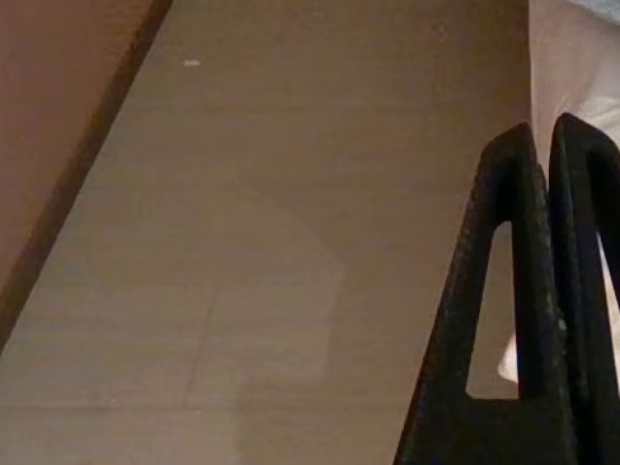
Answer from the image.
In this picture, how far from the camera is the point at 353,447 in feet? Approx. 3.4 feet
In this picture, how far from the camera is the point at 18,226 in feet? Approx. 4.1 feet
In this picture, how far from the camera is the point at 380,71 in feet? Approx. 4.8 feet
